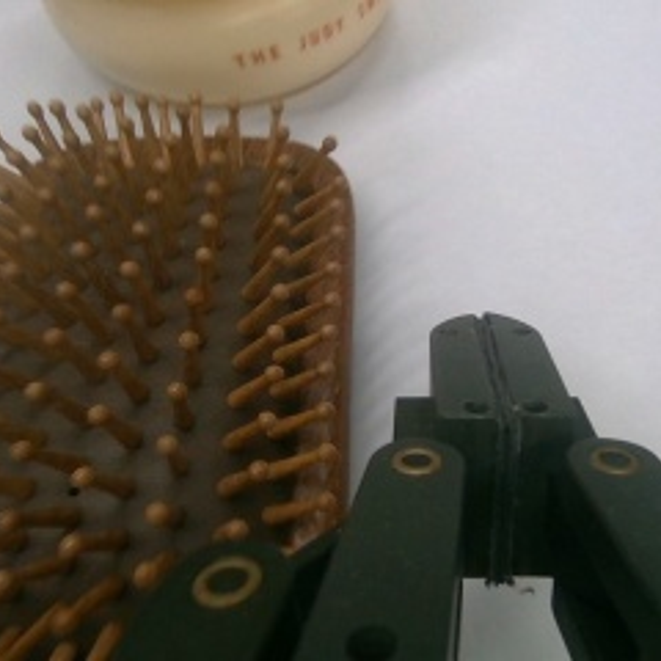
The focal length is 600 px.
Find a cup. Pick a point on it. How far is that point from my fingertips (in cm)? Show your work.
Where the fingertips would meet: pixel (474, 364), depth ≈ 11.2 cm
Cup: pixel (221, 48), depth ≈ 15.0 cm
Ahead = object depth - fingertip depth = 15.0 - 11.2 = 3.8 cm
Right of the fingertips ≈ -6.0 cm
Down from the fingertips ≈ -7.8 cm
Total distance = √(ahead² + right² + down²) = √(3.8² + (-6.0)² + (-7.8)²) = 10.5 cm
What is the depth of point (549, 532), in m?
0.078
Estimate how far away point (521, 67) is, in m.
0.182
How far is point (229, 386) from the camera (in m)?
0.095
